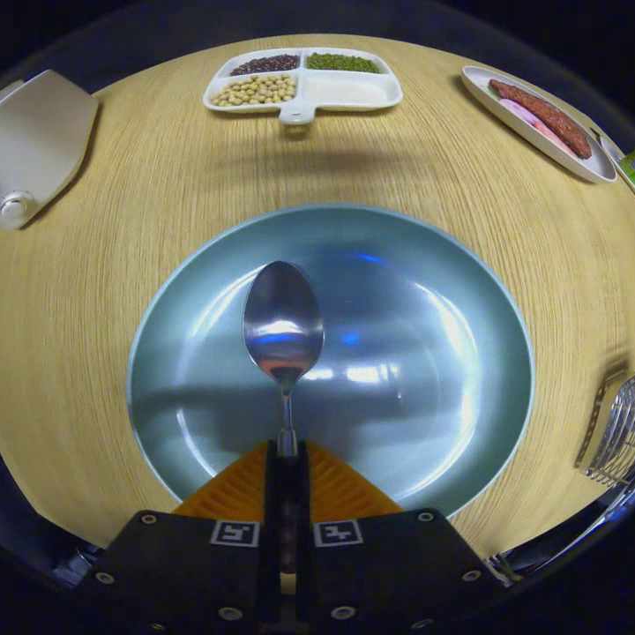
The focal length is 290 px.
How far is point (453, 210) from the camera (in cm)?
14.4
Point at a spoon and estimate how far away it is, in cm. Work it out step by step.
Location: (283, 323)
Opposite edges: (252, 359), (317, 359)
Size in the image = 317 - 252 = 65 px
Actual size: about 3.1 cm
Depth = focal length * actual size / size in the image = 290 * 3.1 / 65 = 13.8 cm
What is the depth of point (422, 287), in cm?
13.7
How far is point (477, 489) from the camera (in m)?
0.11
